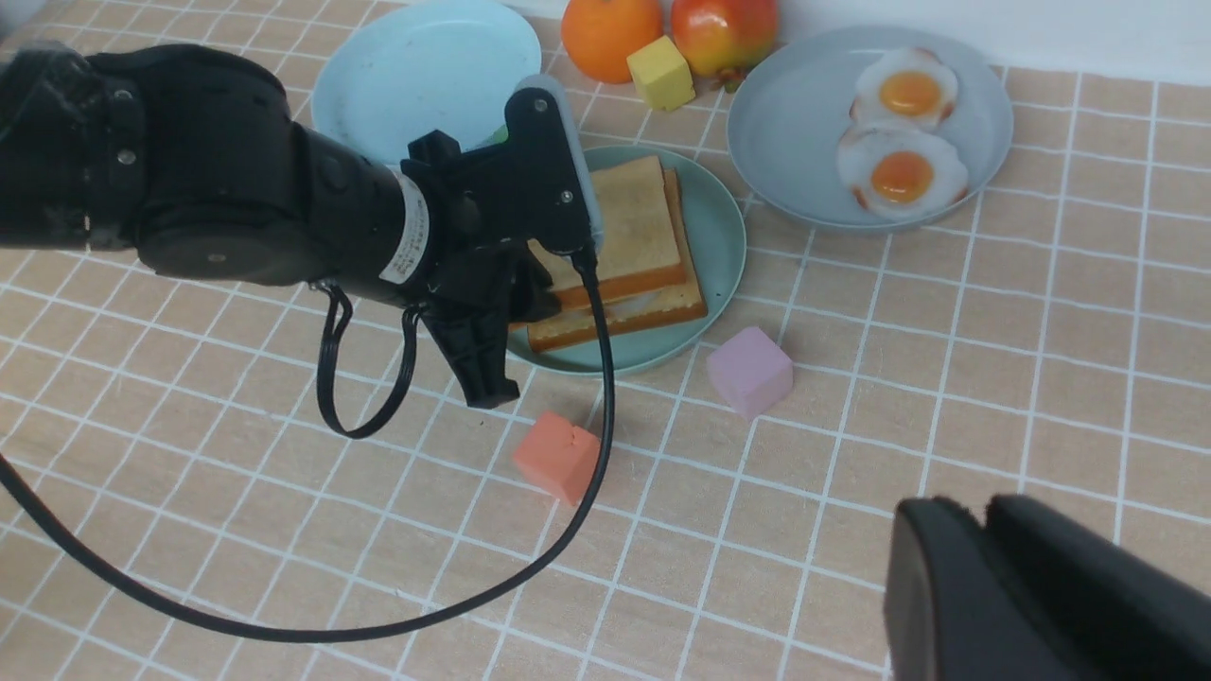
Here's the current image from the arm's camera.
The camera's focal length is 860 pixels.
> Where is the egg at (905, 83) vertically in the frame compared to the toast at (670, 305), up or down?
up
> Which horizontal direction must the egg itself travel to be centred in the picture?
left
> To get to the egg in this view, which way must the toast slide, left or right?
right
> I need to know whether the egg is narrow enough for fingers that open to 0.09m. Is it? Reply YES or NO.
YES
